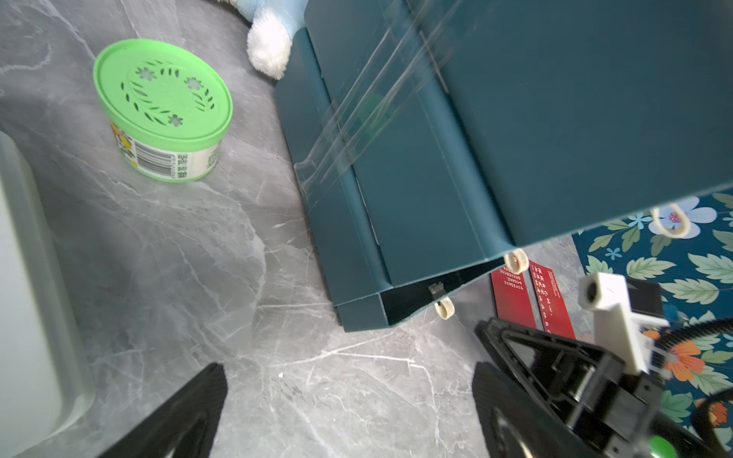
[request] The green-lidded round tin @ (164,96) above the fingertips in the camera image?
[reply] Yes.
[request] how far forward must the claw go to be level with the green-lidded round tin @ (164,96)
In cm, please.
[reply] About 10.8 cm, forward only.
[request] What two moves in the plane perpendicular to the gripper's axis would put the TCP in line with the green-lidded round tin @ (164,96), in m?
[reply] Shift 0.114 m left and 0.087 m up.
